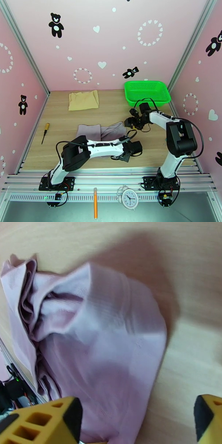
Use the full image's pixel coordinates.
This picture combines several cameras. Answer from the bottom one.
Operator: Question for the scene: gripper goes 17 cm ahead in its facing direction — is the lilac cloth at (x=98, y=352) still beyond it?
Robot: nope
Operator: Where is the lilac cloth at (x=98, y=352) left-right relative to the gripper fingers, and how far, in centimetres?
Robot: 3.8 cm to the left
